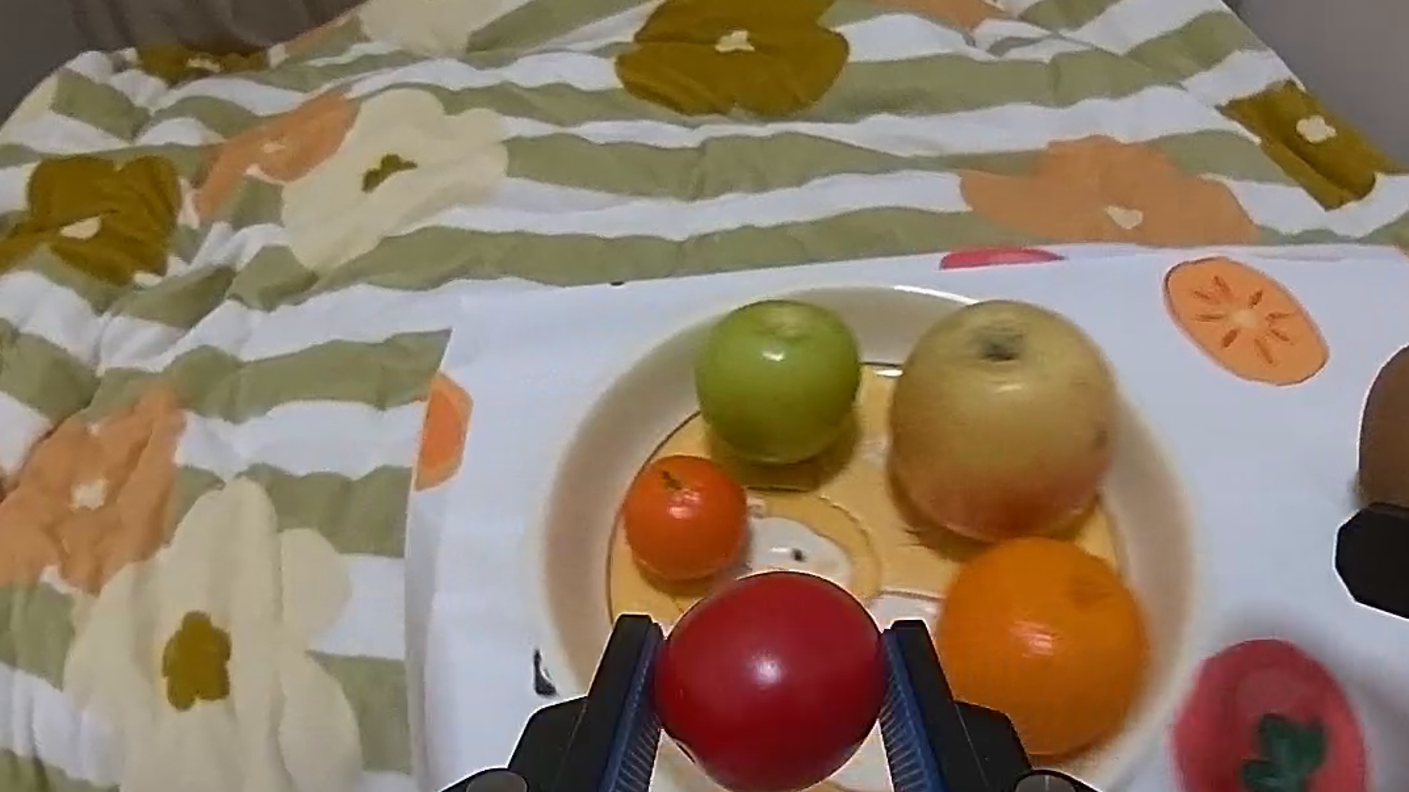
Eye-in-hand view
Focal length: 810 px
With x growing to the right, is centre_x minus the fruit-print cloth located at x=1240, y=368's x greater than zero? No.
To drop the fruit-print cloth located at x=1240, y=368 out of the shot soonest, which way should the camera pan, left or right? Left.
